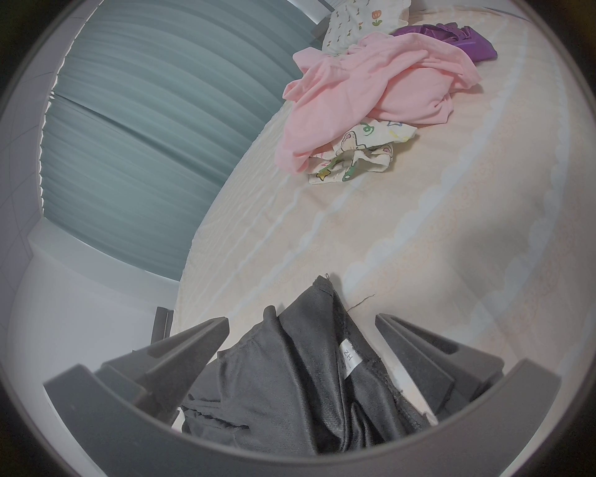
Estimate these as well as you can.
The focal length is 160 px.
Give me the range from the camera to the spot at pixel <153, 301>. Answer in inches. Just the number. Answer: 63.4
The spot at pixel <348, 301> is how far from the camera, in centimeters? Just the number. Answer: 11.9
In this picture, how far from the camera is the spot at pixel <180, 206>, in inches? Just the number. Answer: 54.5
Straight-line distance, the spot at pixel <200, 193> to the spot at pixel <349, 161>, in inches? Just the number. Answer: 62.7
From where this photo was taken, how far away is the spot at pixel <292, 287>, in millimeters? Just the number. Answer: 172
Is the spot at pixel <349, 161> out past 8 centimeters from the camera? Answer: Yes.
